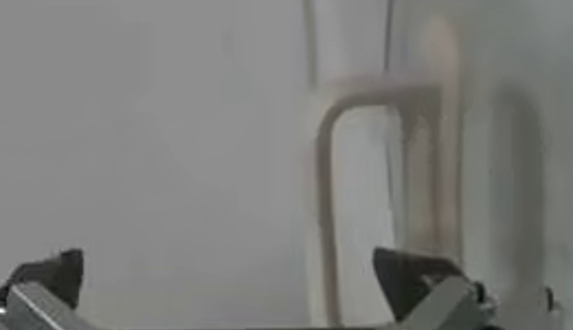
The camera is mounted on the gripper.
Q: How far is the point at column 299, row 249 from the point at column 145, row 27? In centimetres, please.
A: Best guess: 22.6 cm.
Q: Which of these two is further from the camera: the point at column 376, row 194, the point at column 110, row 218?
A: The point at column 110, row 218 is more distant.
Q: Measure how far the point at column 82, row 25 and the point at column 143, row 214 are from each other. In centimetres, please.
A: The distance is about 16.4 cm.
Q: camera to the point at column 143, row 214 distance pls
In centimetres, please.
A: The depth is 60.0 cm.
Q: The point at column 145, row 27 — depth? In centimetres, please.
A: Looks like 56.9 cm.
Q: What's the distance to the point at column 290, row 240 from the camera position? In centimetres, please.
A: Looks like 62.2 cm.
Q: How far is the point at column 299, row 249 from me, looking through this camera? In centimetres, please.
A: Depth: 62.5 cm.
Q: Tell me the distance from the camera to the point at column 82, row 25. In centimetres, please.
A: The camera is 56.1 cm from the point at column 82, row 25.
